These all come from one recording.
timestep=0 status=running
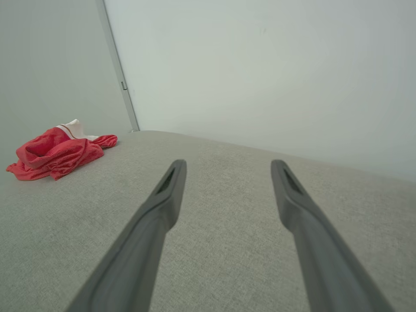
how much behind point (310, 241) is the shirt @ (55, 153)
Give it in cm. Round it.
37
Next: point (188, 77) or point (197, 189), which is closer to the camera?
point (197, 189)
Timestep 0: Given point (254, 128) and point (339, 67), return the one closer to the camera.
point (339, 67)
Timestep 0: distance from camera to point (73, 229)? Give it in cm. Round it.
31
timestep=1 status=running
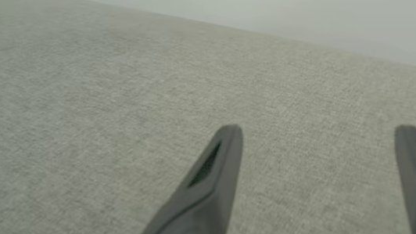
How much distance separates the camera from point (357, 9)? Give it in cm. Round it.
46
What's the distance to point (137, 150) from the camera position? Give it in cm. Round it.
20
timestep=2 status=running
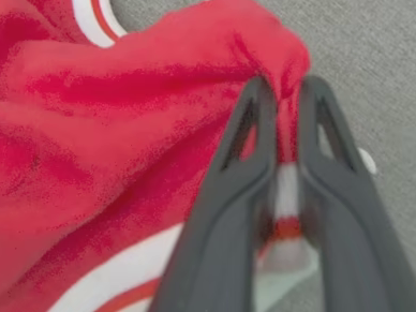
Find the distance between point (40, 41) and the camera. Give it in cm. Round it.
18
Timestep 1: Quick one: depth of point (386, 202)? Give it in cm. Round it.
14
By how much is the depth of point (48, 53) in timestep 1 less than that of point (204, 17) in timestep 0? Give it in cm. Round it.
29
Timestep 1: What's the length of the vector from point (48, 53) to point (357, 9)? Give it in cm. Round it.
35
